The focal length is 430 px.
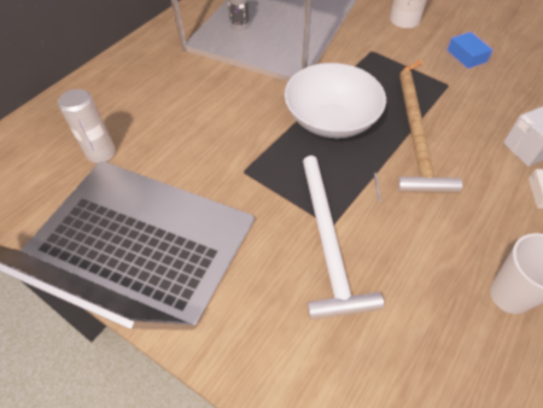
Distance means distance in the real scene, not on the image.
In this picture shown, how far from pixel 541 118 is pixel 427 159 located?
0.730ft

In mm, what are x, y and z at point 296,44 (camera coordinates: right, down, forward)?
(59, -370, 1012)

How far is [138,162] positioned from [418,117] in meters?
0.549

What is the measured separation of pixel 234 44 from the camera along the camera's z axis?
3.324 feet

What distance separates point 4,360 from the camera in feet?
4.954

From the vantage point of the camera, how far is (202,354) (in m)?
0.612

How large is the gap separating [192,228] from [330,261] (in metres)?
0.234

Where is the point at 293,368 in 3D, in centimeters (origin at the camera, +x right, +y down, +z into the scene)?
(3.2, 23.1, 59.7)

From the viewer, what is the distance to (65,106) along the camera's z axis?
716mm

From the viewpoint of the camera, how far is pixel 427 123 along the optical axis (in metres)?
0.877

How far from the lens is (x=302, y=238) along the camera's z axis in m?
0.721

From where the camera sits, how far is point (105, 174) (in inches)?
31.18

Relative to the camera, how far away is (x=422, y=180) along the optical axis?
756 mm

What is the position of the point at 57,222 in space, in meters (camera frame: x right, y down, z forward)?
(-0.354, 0.032, 0.732)

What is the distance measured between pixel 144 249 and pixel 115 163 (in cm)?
21.1

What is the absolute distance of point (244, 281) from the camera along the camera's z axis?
67.6 centimetres

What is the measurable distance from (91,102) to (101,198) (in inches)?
6.34
